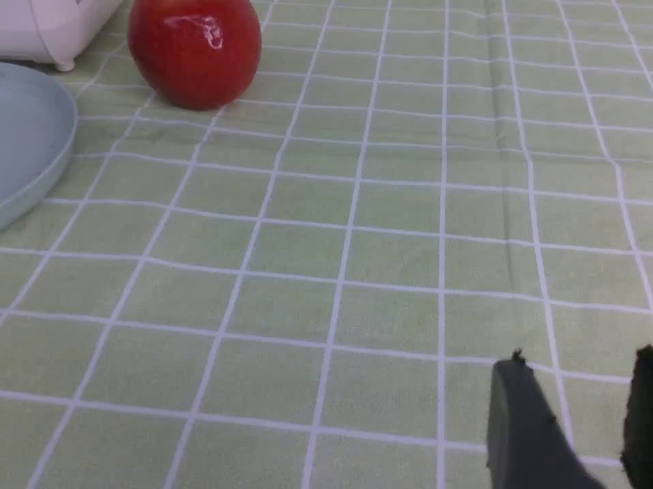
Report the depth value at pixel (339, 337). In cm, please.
27.0 centimetres.
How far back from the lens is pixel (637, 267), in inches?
11.8 inches.
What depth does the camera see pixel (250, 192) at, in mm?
345 millimetres.
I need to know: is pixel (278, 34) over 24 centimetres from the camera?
Yep.
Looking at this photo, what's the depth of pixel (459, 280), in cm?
29.4 centimetres.
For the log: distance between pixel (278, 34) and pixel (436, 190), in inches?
8.8 inches.
